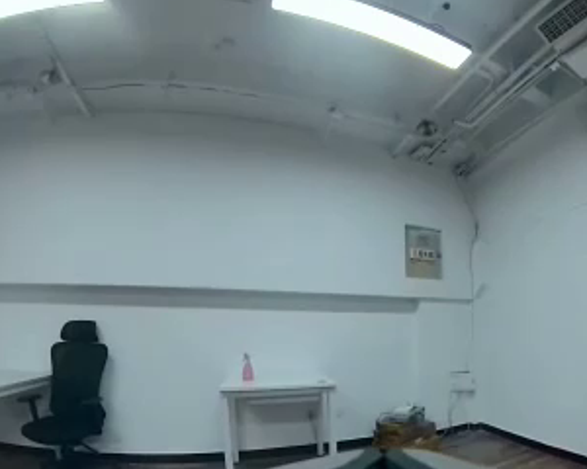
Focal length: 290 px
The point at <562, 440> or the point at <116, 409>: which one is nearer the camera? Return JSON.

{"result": "point at <562, 440>"}

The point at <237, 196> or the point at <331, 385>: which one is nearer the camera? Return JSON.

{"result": "point at <331, 385>"}

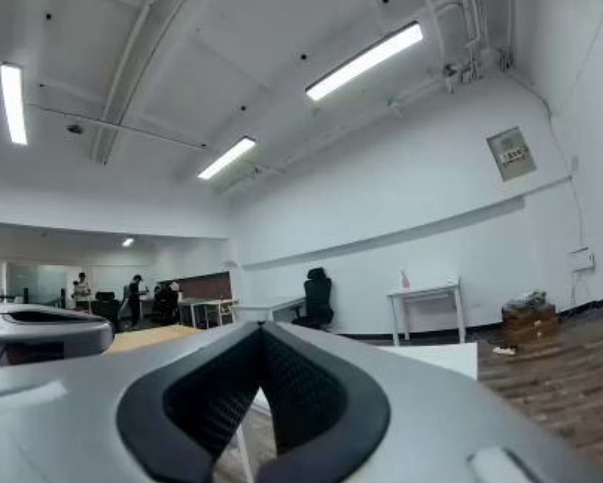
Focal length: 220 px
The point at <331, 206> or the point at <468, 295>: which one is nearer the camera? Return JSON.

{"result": "point at <468, 295>"}

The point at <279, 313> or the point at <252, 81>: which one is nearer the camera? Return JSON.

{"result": "point at <252, 81>"}

